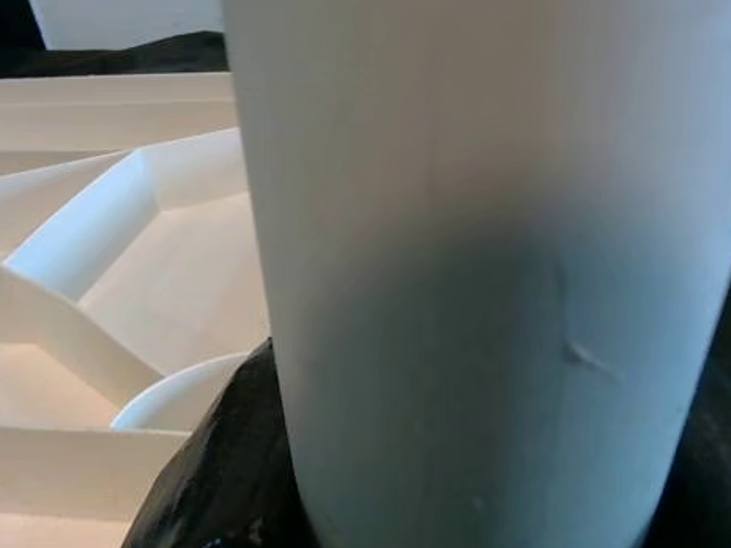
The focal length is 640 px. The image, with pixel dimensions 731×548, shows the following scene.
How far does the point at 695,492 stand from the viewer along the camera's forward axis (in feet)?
0.179

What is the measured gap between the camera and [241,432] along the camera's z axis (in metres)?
0.063

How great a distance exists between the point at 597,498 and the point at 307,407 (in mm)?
26

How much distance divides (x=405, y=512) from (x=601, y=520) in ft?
0.055

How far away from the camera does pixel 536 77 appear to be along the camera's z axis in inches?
1.77

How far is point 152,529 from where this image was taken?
0.192ft

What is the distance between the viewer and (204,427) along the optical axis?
0.067 m

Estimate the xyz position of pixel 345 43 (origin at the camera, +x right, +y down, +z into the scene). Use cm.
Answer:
(-0.1, -1.7, 4.7)

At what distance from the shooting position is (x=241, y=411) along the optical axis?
66 mm

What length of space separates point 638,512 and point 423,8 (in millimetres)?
46

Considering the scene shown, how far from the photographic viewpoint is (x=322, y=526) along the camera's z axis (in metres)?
0.059

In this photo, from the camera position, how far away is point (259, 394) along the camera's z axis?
0.219 feet

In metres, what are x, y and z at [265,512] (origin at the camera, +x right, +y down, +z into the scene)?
(-0.009, 0.021, 0.057)

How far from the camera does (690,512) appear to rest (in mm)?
55

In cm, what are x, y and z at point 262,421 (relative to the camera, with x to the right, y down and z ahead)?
(-1.0, 1.5, 6.4)

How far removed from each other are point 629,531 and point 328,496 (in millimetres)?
27
